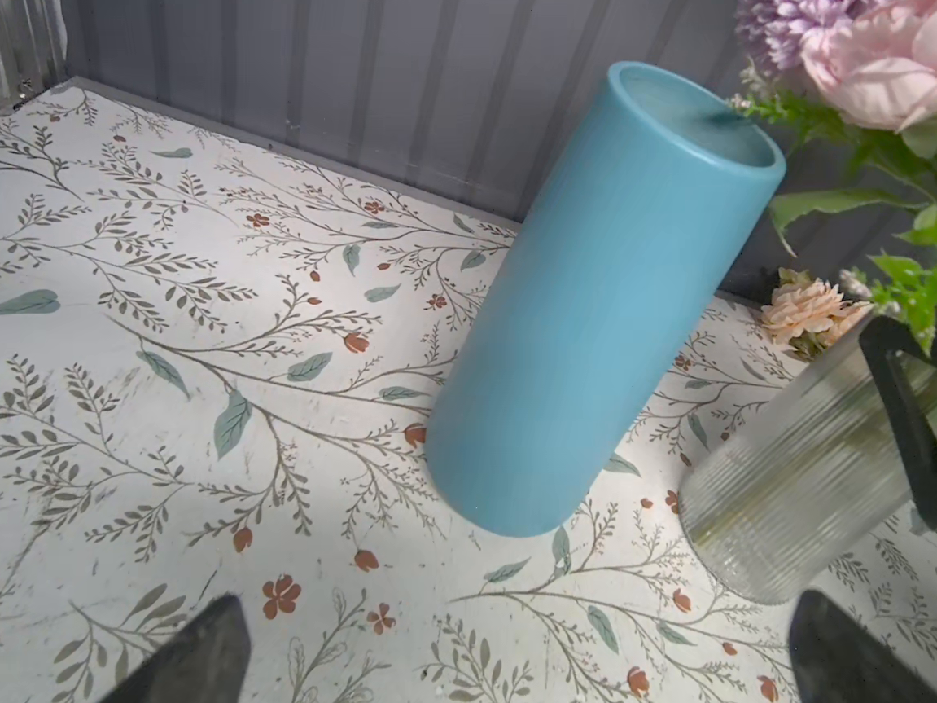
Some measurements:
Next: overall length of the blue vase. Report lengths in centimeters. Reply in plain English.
I'd put the blue vase at 21.8 cm.
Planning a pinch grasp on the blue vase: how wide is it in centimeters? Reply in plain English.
It's about 7.7 cm across.
